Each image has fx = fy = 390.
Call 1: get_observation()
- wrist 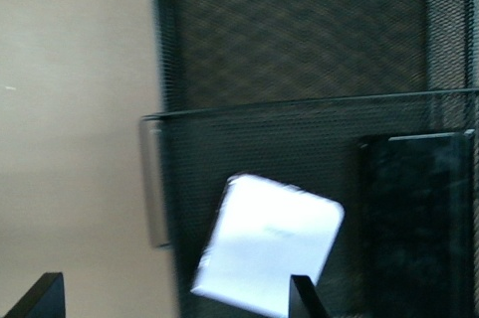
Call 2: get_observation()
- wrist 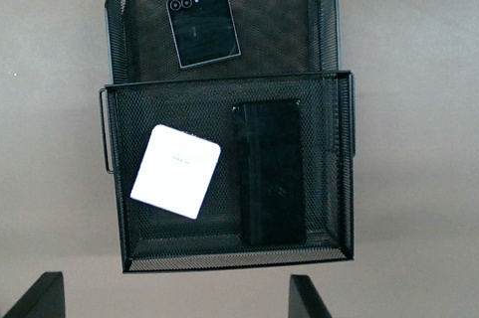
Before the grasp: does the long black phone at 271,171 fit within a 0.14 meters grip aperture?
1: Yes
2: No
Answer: 1
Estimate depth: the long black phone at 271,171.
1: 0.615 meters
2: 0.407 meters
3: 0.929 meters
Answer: 2
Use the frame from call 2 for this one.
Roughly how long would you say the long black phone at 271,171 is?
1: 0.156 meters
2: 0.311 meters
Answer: 1
